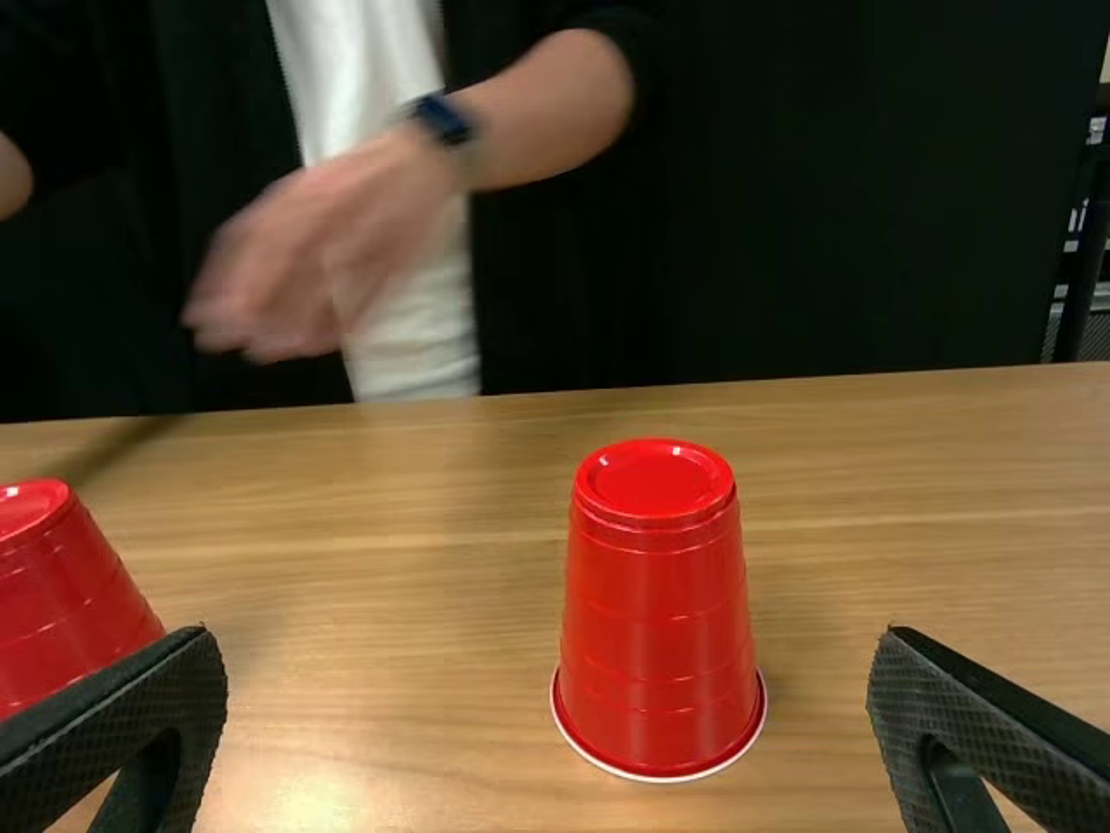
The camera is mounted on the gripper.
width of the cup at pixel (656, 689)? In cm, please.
Something like 7.3 centimeters.
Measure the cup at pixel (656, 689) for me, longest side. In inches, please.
Roughly 5.4 inches at its longest.
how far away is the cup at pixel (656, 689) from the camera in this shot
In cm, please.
25.8 centimeters or so.
